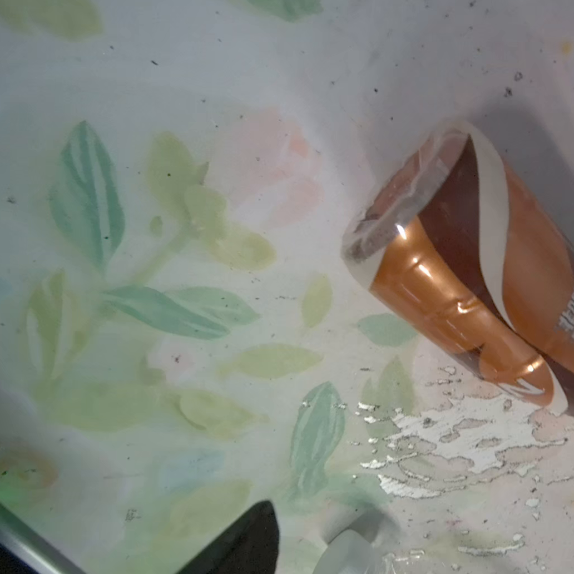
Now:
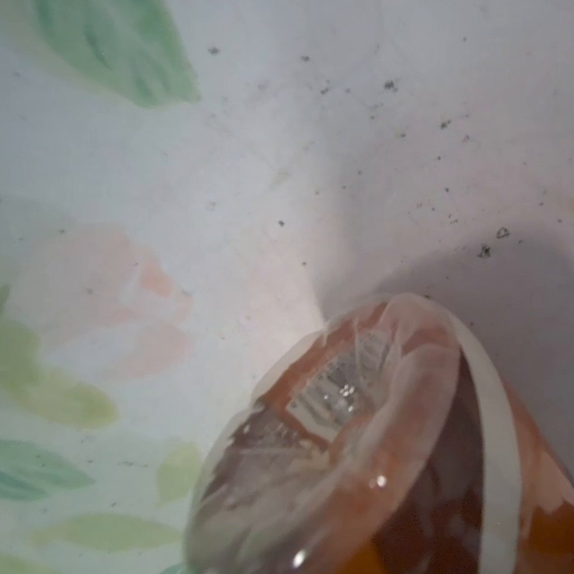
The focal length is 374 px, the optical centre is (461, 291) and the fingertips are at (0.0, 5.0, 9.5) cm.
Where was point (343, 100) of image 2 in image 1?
out of view
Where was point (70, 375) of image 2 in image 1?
[245, 227]
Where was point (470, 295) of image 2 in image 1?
[502, 127]
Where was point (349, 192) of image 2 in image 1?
[416, 61]
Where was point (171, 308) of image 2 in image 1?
[309, 165]
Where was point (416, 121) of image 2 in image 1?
[454, 4]
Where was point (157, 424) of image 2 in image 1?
[301, 261]
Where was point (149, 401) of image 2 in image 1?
[296, 242]
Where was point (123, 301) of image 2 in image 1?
[279, 164]
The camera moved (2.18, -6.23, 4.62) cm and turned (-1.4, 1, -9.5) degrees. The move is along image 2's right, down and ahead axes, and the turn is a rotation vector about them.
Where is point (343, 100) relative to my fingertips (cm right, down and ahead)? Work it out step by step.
Match in image 1: out of view, so can't triangulate
Depth ≈ 8.3 cm
Right of the camera ≈ -2.6 cm
Down from the camera ≈ -4.0 cm
From the fingertips = (right, down, depth) − fingertips = (-2.6, -4.0, 8.3) − (0.0, 5.0, 9.5) = (-2.6, -9.0, -1.2) cm
Between the fingers? no
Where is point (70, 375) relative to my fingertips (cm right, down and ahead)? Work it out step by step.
Match in image 1: (245, 227)
Lens distortion: small
Without the rotation = (245, 227) rotated by (1.4, -1, 9.5) degrees = (250, 181)
Parallax in y = 181 − 375 = -194 px
Pixels from centre = 181 − 291 = -110 px
Depth = (focal length × move down − pixels from centre × move ahead) ÷ parallax = (374 × (-6.23) − (-110) × 4.62) ÷ (-194) = (-2330.02 − (-508.2)) ÷ (-194) = -1821.82 ÷ (-194) = 9.4 cm
Right of the camera ≈ -9.8 cm
Down from the camera ≈ 1.9 cm
From the fingertips = (right, down, depth) − fingertips = (-9.8, 1.9, 9.4) − (0.0, 5.0, 9.5) = (-9.8, -3.1, -0.1) cm
Between the fingers? no
